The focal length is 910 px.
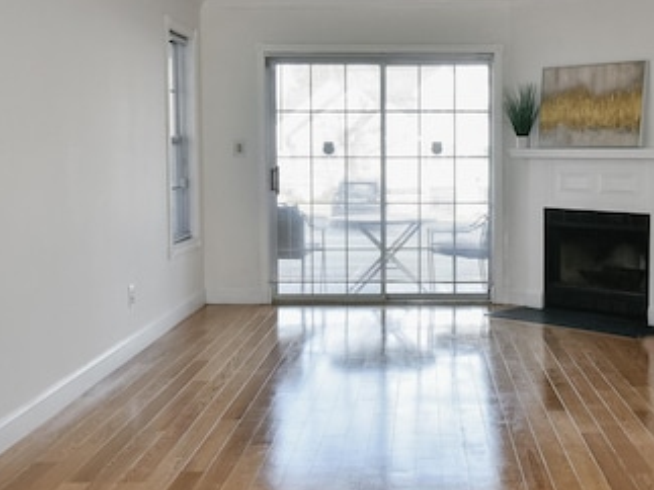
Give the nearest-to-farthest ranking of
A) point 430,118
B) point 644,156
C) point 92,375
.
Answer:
1. point 92,375
2. point 644,156
3. point 430,118

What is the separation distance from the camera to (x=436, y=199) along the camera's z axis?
24.2 feet

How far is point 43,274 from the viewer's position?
14.7 feet

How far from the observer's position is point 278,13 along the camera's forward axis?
7358mm

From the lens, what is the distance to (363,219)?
748 centimetres

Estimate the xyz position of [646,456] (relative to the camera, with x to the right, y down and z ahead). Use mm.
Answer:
(1309, 869, 3634)

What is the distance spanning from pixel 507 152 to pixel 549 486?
423 cm

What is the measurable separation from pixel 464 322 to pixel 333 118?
204cm

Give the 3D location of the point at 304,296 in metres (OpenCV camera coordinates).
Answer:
(-0.17, 0.43, 7.64)

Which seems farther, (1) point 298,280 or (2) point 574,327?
(1) point 298,280

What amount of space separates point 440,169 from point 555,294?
1379 millimetres

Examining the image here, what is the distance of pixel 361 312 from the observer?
23.3 ft

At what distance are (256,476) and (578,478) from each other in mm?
1238

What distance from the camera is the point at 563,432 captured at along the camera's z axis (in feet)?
13.1

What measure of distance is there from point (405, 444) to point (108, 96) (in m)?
2.71

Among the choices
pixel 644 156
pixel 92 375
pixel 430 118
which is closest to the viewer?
pixel 92 375

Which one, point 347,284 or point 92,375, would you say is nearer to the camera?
point 92,375

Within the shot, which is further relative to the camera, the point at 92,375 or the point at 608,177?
the point at 608,177

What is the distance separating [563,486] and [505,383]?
1514mm

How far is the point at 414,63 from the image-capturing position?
728 centimetres

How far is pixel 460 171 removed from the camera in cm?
732

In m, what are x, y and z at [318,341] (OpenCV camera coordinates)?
(-0.05, 0.63, 6.09)

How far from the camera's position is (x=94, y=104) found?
5093 millimetres
